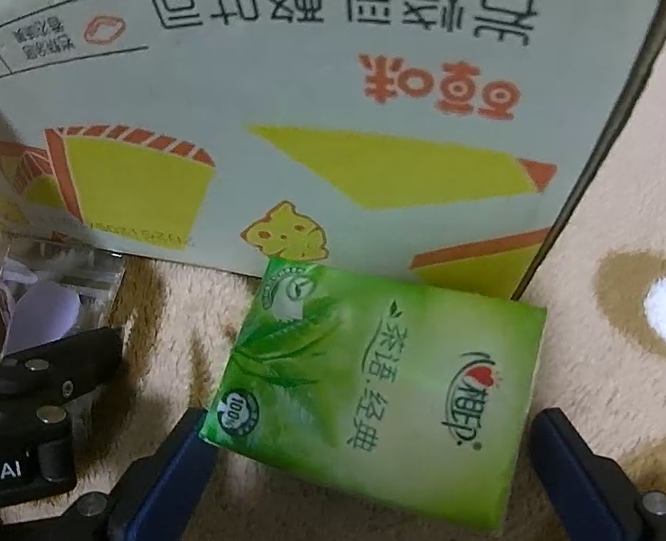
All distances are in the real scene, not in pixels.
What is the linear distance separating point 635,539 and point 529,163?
0.237ft

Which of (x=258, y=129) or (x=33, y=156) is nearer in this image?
(x=258, y=129)

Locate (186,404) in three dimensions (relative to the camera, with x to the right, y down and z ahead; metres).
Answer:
(-0.047, 0.041, 0.128)

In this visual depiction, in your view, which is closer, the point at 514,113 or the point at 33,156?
the point at 514,113

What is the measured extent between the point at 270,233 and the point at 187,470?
2.45 inches

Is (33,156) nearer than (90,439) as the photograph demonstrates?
Yes

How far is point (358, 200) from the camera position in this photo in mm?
92

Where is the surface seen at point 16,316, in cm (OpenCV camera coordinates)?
(-11.9, 1.5, 13.2)

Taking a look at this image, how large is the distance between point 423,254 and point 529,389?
41mm

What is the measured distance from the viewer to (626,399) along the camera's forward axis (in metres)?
0.108

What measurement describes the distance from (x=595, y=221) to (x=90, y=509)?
17.6cm

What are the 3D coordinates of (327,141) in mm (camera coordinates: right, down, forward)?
(-1, -24, 78)

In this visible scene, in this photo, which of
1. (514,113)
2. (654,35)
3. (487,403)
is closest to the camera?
(654,35)

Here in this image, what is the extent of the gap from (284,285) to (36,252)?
12.3cm

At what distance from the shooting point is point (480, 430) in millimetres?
83

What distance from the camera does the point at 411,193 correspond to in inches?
3.38

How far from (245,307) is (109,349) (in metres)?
0.049

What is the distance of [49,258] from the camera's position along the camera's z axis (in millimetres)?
154

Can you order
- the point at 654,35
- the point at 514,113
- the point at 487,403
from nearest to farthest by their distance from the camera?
the point at 654,35
the point at 514,113
the point at 487,403

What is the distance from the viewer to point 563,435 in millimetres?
89

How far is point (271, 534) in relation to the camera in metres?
0.105

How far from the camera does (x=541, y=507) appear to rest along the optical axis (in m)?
0.098

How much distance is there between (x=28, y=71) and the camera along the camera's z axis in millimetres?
71
